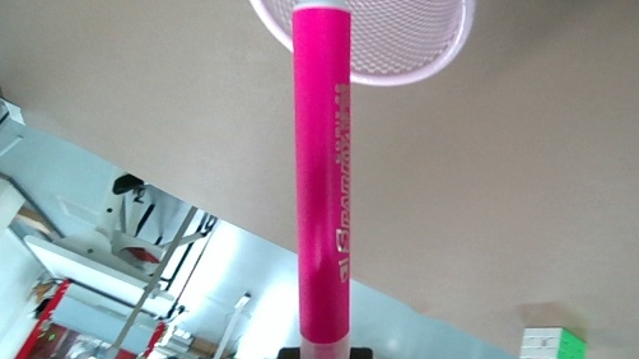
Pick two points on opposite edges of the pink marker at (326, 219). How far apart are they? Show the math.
Real span ≈ 1.3 cm
Edges: (298, 219), (349, 219)
Span in pixels = 349 − 298 = 51 px
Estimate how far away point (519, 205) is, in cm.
43.6
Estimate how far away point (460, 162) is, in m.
0.410
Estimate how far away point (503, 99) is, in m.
0.329
